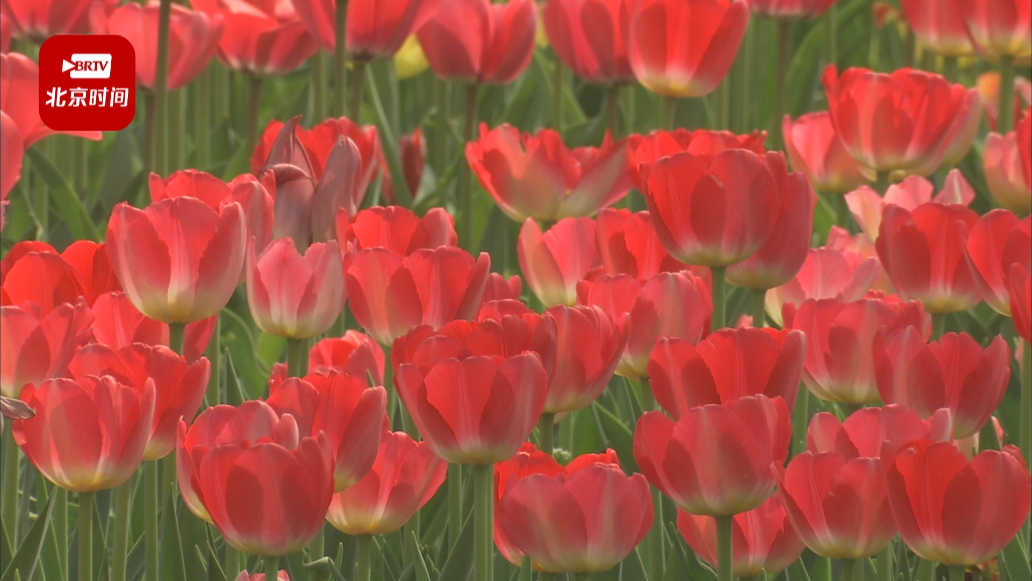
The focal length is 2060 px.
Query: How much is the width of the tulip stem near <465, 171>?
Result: 0.7 cm
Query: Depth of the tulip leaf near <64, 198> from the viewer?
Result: 103.8 cm
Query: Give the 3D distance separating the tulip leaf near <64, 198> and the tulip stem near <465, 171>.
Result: 21.2 cm
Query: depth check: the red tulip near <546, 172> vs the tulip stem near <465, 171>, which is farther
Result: the tulip stem
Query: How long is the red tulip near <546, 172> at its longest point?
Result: 7.4 cm
